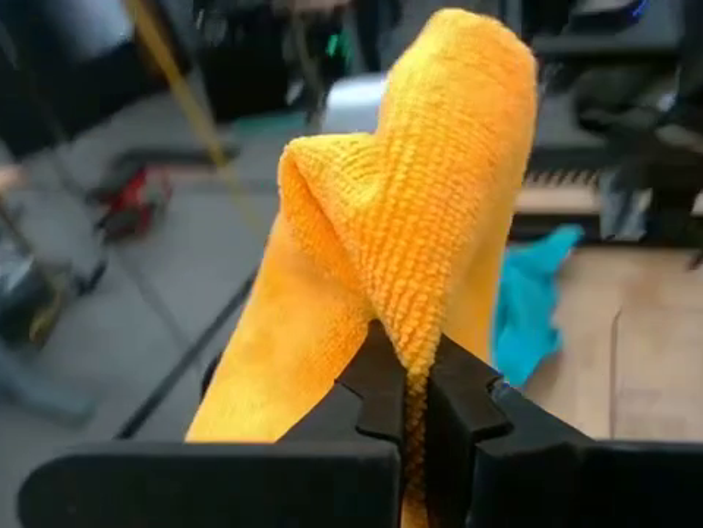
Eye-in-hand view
<question>How far into the scene is the point at (598, 104), counting from the camera, in meters?</question>
<answer>0.34 m</answer>
<question>What is the Euclidean distance between the point at (418, 93) and the orange-yellow towel at (404, 330), in meters?</question>
<answer>0.05 m</answer>
<question>What distance separates the orange-yellow towel at (404, 330) from the camera, in meters?</question>
<answer>0.09 m</answer>
<question>What's the distance to the point at (374, 25) from the camera position, in meters?</question>
<answer>4.51 m</answer>
<question>Determine whether the point at (352, 332) or the point at (208, 299) is closer to the camera.</question>
<answer>the point at (352, 332)</answer>
